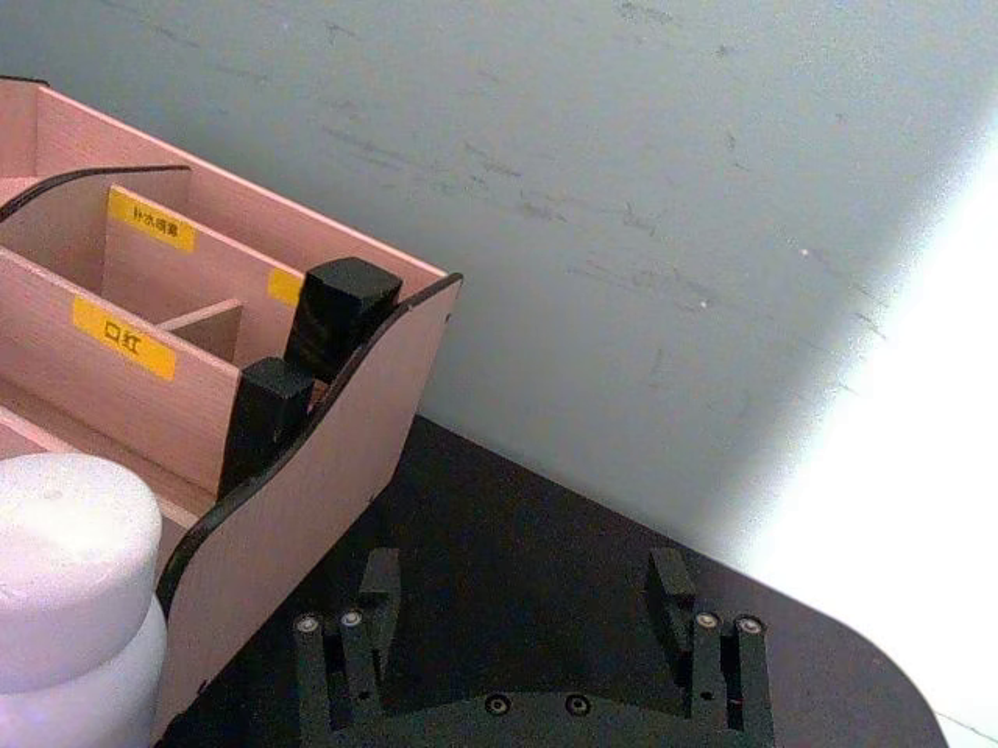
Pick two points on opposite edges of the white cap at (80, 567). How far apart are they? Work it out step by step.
True size ~ 3.9 cm
Opposite edges: (80, 455), (80, 673)
Size in the image = 673 - 455 = 218 px
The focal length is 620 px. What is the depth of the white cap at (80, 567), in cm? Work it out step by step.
Depth = focal length * true size / size in the image = 620 * 3.9 / 218 = 11.1 cm
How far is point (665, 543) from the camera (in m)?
0.417
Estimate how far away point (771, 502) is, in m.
0.414
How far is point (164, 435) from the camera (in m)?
0.251
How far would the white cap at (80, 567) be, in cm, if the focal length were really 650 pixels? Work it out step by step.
Depth = focal length * true size / size in the image = 650 * 3.9 / 218 = 11.6 cm
